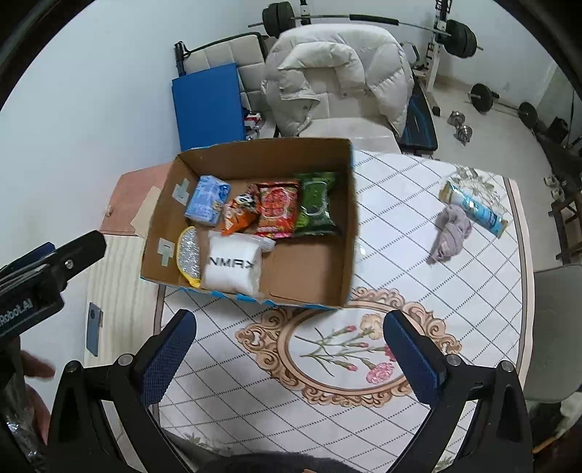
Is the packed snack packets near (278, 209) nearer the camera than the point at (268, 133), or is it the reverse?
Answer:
the packed snack packets near (278, 209)
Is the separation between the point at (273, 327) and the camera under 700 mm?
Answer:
yes
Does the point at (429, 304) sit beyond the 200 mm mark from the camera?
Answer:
yes
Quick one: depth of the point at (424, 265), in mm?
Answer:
407 mm
